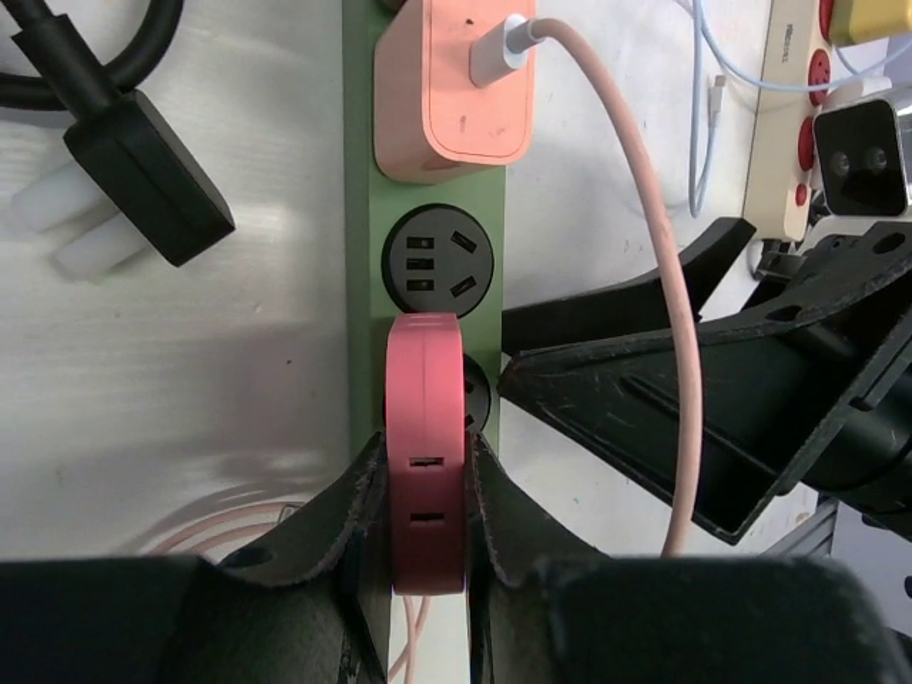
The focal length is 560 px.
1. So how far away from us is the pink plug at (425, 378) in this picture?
11 cm.
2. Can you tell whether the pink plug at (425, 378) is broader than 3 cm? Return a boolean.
False
